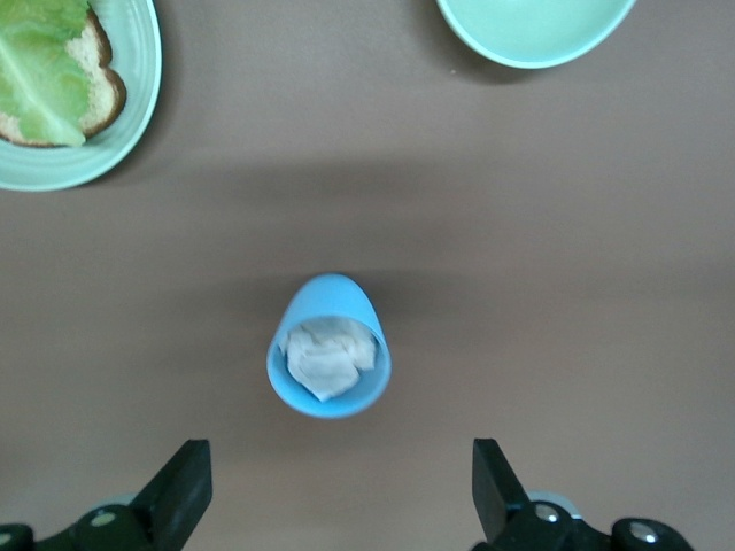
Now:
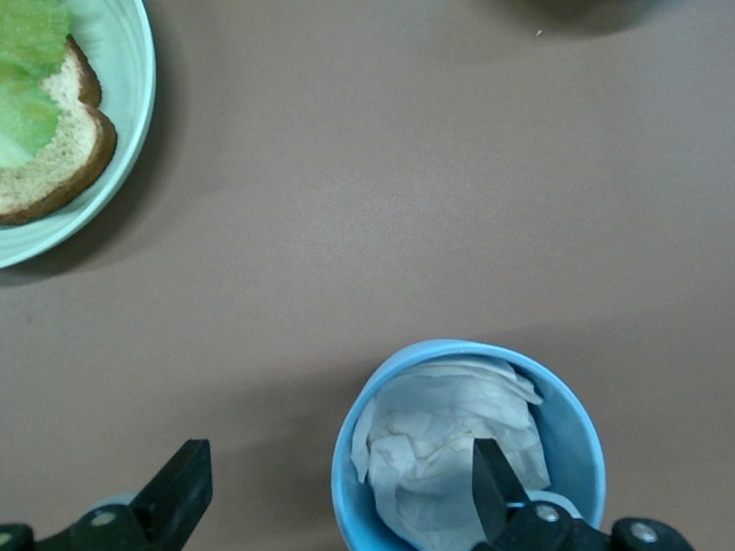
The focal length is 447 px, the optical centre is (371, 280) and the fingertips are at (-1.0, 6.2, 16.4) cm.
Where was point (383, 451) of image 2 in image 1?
[296, 339]
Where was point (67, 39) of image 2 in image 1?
[87, 13]
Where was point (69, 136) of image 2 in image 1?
[92, 92]
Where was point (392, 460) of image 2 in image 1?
[300, 345]
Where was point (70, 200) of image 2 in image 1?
[91, 136]
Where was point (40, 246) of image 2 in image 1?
[85, 176]
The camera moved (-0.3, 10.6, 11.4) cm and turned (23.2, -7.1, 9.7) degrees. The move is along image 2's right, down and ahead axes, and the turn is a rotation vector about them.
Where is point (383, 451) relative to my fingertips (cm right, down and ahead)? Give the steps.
Same point in image 1: (296, 339)
Lens distortion: small
Without the rotation = (296, 339) rotated by (-23.2, 7.1, -9.7) degrees = (375, 552)
Parallax in y = 552 - 451 = 101 px
Pixels from centre = 552 - 280 = 272 px
Depth = (focal length × move down - pixels from centre × move ahead) / parallax = (447 × 10.6 - 272 × 11.4) / 101 = (4738.2 - 3100.8) / 101 = 1637.4 / 101 = 16.2 cm
Right of the camera = (x - centre x) × depth / focal length = (383 - 371) × 16.2 / 447 = 0.4 cm
Down from the camera = (y - centre y) × depth / focal length = (451 - 280) × 16.2 / 447 = 6.2 cm
Offset = (right, down, depth) - fingertips = (0.4, 6.2, 16.2) - (-1.0, 6.2, 16.4) = (1.4, 0.0, -0.2) cm
Would closing now pinch that exact spot? yes
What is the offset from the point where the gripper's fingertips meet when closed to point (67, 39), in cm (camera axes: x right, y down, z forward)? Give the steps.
Same point in image 1: (87, 13)
Lens distortion: small
Without the rotation = (87, 13) rotated by (-23.2, 7.1, -9.7) degrees = (167, 265)
Parallax in y = 265 - 39 = 226 px
Pixels from centre = 265 - 280 = -15 px
Depth = (focal length × move down - pixels from centre × move ahead) / parallax = (447 × 10.6 - (-15) × 11.4) / 226 = (4738.2 - (-171)) / 226 = 4909.2 / 226 = 21.7 cm
Right of the camera ≈ -14.9 cm
Down from the camera ≈ -11.8 cm
Offset = (right, down, depth) - fingertips = (-14.9, -11.8, 21.7) - (-1.0, 6.2, 16.4) = (-13.9, -18.0, 5.3) cm
Would closing now pinch that exact spot? no
